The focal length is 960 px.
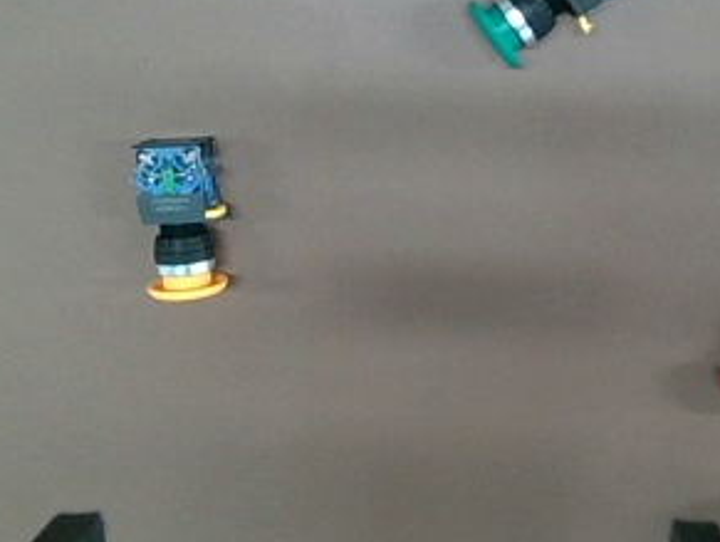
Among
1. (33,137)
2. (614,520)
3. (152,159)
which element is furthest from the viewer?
(614,520)

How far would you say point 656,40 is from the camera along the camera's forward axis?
44.7 centimetres

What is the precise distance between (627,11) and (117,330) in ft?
1.024

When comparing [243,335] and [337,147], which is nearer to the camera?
[337,147]

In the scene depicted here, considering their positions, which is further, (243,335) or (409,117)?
(243,335)

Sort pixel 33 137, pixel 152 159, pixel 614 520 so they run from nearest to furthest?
pixel 152 159 < pixel 33 137 < pixel 614 520

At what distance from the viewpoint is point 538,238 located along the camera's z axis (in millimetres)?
486

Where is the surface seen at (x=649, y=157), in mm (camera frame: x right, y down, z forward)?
(145, -57, 465)

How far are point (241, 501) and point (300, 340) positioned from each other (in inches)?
4.07

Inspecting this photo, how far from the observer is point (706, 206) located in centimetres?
47.0

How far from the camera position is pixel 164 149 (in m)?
0.466

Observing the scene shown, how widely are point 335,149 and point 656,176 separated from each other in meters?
0.163

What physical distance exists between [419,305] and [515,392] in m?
0.071

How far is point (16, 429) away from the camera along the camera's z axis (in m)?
0.556

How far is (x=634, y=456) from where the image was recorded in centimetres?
51.9

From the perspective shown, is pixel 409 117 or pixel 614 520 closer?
pixel 409 117

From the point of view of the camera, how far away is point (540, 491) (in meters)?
0.532

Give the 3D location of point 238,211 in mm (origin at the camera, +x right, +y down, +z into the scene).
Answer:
(-61, -31, 500)

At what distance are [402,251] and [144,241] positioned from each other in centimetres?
13.4

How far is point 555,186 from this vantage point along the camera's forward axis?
476 millimetres

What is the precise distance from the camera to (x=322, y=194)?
0.492 m

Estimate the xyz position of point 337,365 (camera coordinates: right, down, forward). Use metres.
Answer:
(-0.011, 0.049, 0.522)

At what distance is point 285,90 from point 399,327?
0.137 meters
